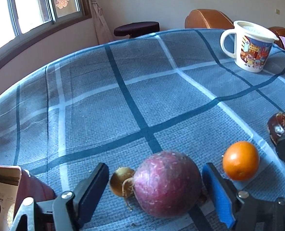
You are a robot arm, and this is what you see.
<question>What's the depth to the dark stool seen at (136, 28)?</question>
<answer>63.2 inches.</answer>
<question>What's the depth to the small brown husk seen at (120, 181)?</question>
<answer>4.2 inches.</answer>
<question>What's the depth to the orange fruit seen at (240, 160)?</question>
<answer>3.8 inches.</answer>
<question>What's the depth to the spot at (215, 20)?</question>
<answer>35.9 inches.</answer>
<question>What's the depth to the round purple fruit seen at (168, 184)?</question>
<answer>3.1 inches.</answer>
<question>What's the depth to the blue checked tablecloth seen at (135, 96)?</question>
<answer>8.6 inches.</answer>
